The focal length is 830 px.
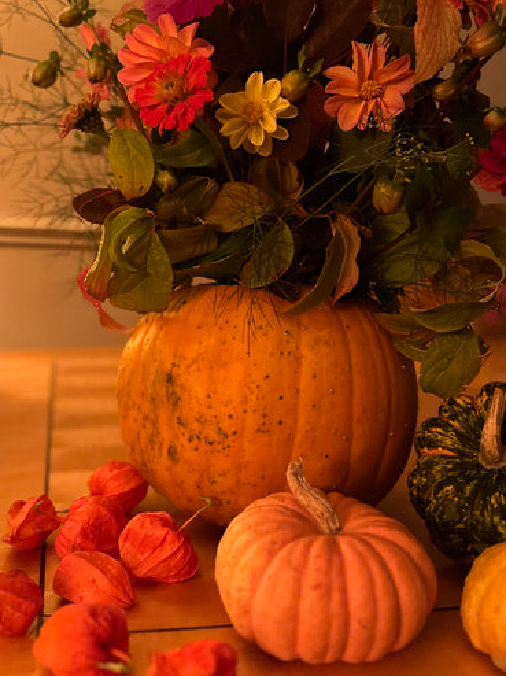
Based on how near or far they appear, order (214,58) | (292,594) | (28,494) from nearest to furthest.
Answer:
(292,594) → (214,58) → (28,494)

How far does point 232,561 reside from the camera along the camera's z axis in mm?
559

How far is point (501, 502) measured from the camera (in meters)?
0.62

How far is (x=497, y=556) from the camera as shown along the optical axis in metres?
0.54

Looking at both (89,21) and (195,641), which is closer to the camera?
(195,641)

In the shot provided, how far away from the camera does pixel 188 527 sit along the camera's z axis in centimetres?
78

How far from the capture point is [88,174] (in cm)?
95

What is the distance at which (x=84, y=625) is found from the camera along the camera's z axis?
20.1 inches

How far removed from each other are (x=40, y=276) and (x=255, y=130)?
124 centimetres

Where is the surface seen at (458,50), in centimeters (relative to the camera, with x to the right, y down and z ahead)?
(16, -22, 63)

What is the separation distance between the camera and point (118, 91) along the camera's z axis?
74cm

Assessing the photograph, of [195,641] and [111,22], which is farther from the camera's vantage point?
[111,22]

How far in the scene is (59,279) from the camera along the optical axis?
193 cm

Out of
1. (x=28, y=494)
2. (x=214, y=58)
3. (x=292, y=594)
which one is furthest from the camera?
(x=28, y=494)

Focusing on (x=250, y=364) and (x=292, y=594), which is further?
(x=250, y=364)

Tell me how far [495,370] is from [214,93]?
476mm

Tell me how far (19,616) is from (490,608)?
31 cm

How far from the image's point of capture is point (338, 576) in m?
0.53

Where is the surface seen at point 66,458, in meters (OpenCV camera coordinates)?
(-0.22, 0.14, 1.00)

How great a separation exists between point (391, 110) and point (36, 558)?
1.52 feet

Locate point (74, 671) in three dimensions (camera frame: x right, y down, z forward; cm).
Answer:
(-10, 20, 50)

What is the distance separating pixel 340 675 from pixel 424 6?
48 cm

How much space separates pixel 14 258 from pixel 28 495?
754mm
